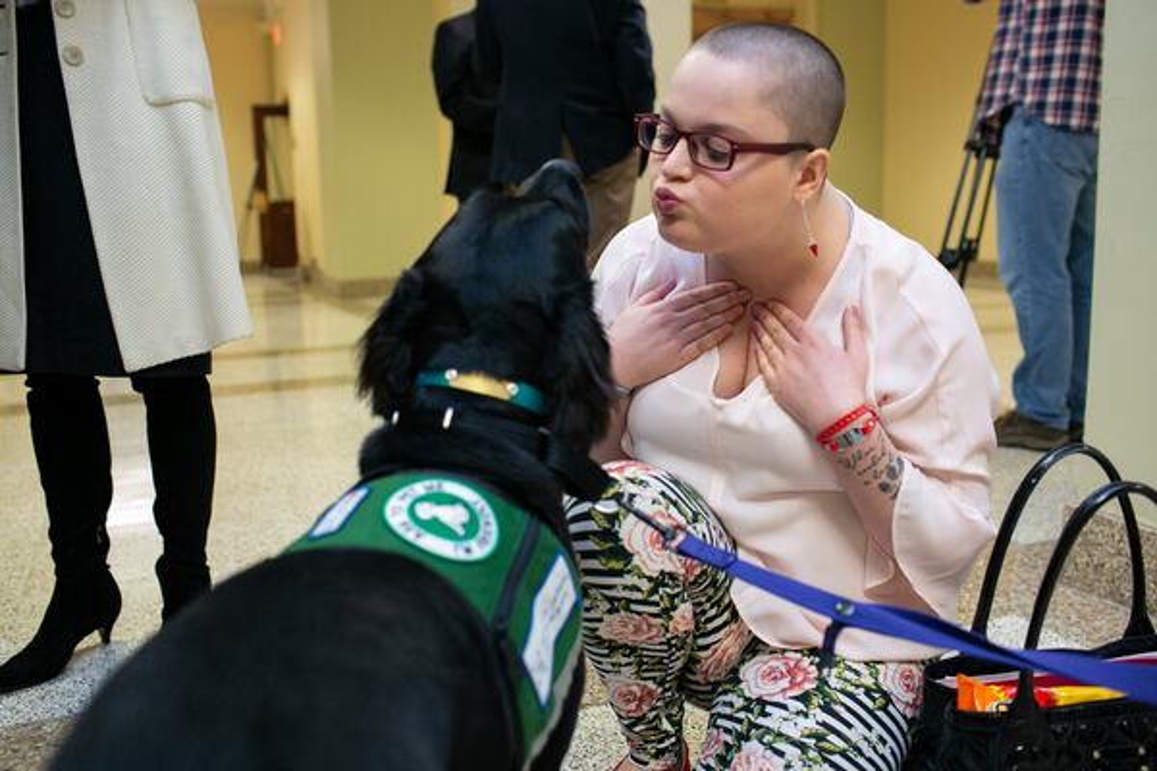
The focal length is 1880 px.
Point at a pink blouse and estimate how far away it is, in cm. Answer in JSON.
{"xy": [791, 459], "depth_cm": 205.7}
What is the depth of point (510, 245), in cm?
188.3
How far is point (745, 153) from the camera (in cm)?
198.0
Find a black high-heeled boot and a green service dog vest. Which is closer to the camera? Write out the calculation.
Black high-heeled boot: at (180, 482), depth ≈ 248.7 cm
Green service dog vest: at (483, 577), depth ≈ 169.7 cm
Compare the depths: 169.7 < 248.7
Closer: green service dog vest
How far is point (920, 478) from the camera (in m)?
2.00
